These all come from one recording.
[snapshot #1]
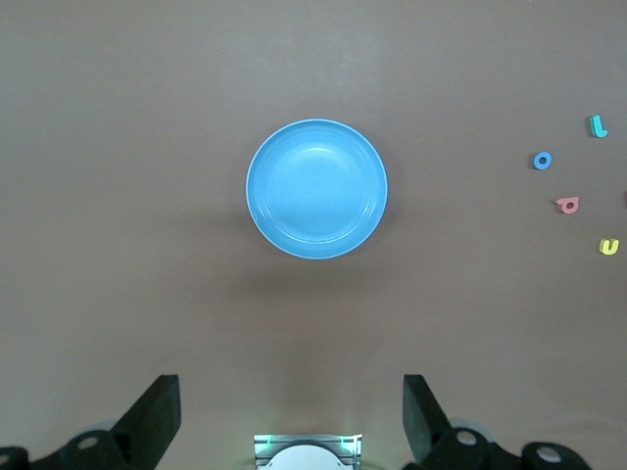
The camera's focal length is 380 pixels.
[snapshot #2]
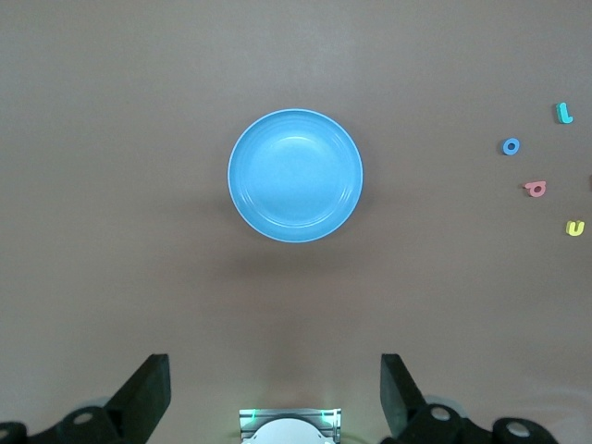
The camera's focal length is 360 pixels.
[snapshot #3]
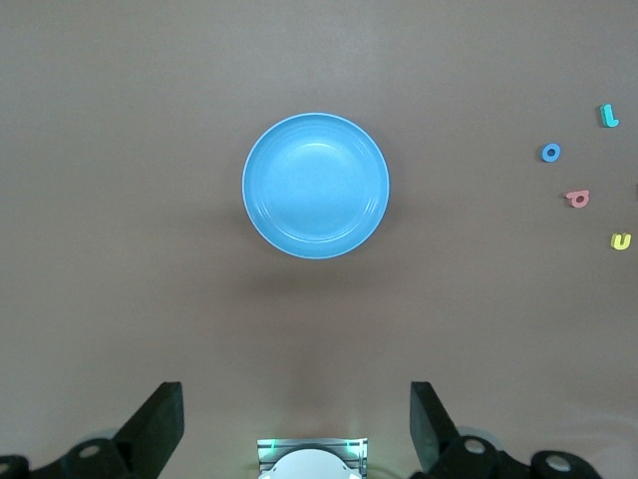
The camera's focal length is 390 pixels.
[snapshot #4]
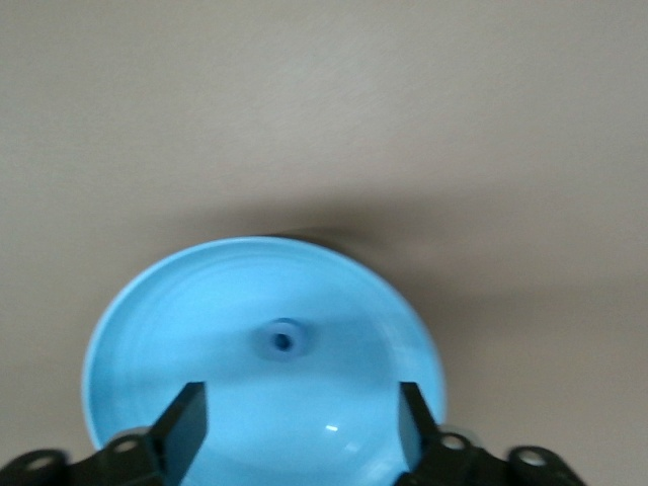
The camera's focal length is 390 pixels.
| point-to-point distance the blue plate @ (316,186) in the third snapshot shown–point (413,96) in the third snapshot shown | 17.4 cm |
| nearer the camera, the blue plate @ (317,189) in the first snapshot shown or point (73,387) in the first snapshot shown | The blue plate @ (317,189) in the first snapshot shown |
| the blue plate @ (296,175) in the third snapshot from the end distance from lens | 54.0 cm |
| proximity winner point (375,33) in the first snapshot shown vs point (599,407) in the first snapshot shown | Point (375,33) in the first snapshot shown |
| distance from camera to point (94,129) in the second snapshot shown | 52.0 cm |
